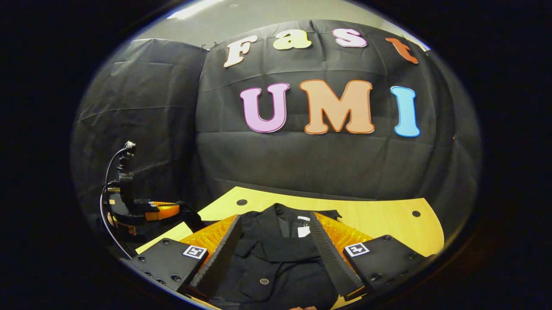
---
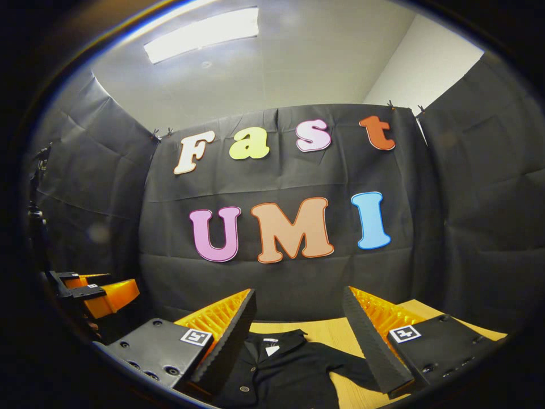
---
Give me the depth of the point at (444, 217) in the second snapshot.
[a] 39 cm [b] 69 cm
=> [b] 69 cm
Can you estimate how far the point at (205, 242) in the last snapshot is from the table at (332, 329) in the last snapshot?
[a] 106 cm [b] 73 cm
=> [b] 73 cm
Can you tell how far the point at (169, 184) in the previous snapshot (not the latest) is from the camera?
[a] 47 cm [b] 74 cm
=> [b] 74 cm
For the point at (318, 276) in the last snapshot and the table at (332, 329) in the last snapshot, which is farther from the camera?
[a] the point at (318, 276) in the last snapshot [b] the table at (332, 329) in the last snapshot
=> [a] the point at (318, 276) in the last snapshot
